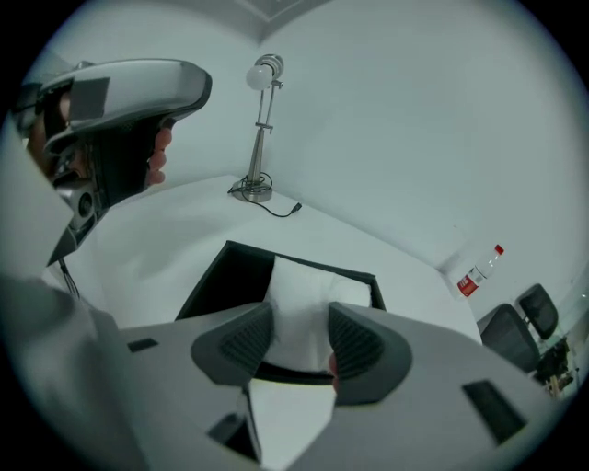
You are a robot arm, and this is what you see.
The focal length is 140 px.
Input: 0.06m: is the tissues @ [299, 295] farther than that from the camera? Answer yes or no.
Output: yes
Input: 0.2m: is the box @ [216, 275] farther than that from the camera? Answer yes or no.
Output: no
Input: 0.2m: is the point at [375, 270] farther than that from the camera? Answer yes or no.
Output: yes
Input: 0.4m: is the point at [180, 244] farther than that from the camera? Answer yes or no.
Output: no
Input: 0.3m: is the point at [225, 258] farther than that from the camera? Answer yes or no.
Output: no
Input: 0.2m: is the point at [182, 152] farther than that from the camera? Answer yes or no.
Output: yes
